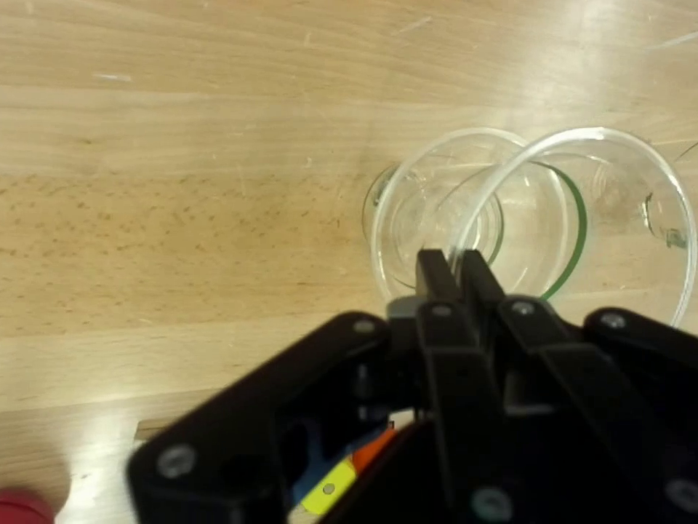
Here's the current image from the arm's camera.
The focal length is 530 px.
How far from the camera would you say the point at [161, 220] is?
(A) 14.2 cm (B) 29.2 cm
B
Quick one: depth of the point at [200, 362]?
(A) 54.3 cm (B) 31.0 cm (C) 17.7 cm
B
Let me know the depth of the point at [101, 66].
(A) 40.2 cm (B) 59.1 cm (C) 27.3 cm
C
Let me know the depth of the point at [99, 408].
(A) 14.8 cm (B) 30.3 cm
B
How far does the camera sit from the point at [594, 42]?
(A) 16.5 cm (B) 66.0 cm (C) 33.0 cm
C
